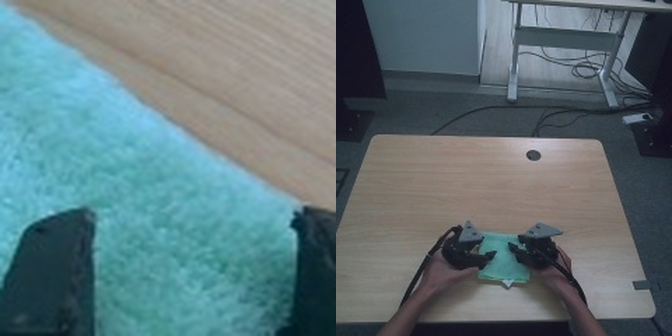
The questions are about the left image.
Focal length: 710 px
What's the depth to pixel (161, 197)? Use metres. 0.102 metres
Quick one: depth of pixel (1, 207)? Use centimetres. 10.2 centimetres
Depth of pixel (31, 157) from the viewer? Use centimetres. 10.9 centimetres
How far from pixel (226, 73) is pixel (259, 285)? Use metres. 0.070 metres
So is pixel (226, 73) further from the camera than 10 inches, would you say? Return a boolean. False
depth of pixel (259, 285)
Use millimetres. 96 millimetres
